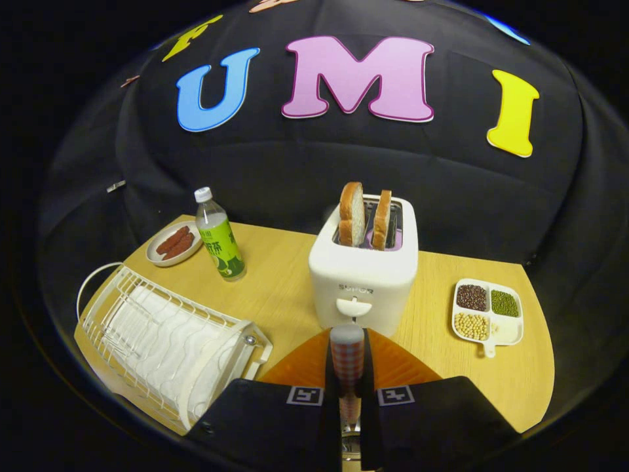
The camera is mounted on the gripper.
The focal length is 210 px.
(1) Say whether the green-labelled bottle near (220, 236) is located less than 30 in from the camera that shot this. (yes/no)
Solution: yes
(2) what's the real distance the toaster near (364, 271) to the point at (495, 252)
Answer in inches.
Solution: 23.8 in
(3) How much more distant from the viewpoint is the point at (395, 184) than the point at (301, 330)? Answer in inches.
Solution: 6.8 in
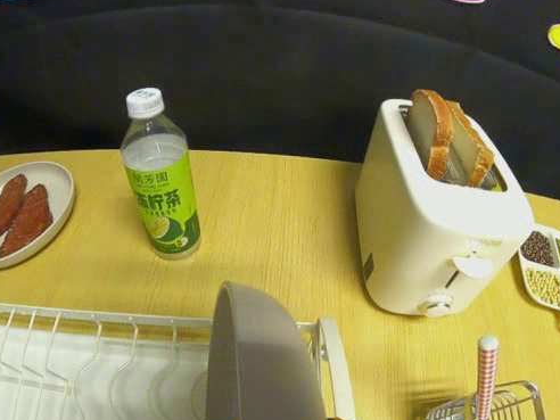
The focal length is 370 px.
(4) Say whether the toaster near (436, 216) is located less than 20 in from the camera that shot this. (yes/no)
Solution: yes
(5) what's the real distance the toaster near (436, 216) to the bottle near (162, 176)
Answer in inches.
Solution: 9.0 in
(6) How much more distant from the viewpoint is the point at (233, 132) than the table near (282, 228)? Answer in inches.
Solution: 5.8 in
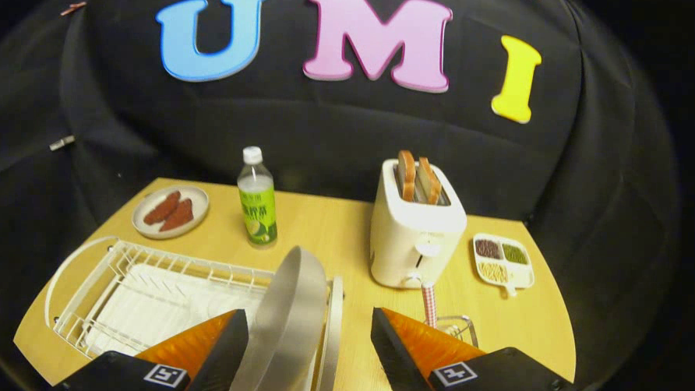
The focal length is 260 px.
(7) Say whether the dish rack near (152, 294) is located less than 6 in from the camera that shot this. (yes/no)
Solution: no
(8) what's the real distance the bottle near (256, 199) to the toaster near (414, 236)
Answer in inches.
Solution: 9.9 in
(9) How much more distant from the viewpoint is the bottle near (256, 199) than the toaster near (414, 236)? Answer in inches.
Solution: 2.4 in
